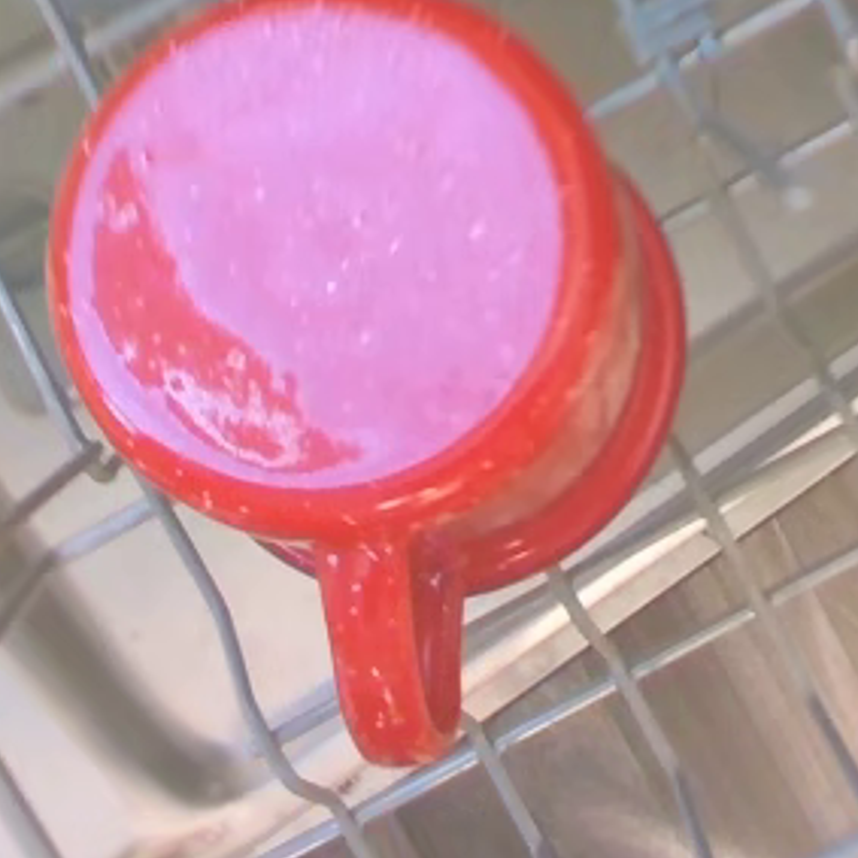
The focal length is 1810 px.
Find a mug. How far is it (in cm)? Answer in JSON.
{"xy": [356, 265], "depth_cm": 24.4}
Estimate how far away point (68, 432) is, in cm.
33.7
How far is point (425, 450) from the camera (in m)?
0.239
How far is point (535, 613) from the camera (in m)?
0.618
